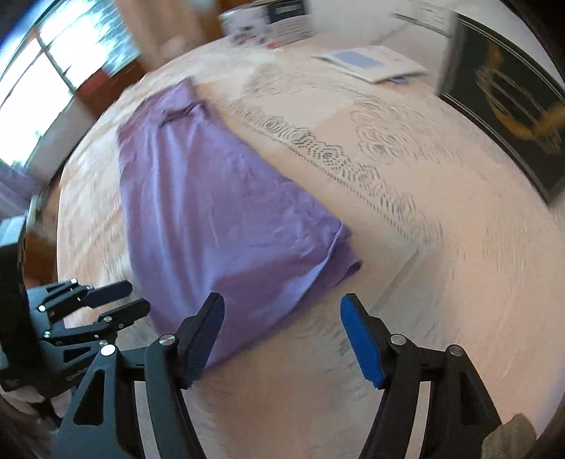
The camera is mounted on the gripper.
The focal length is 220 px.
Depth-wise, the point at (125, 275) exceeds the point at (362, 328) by 0.13 metres.
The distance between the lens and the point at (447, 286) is 0.15 metres.
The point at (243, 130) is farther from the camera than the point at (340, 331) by 0.11 metres.
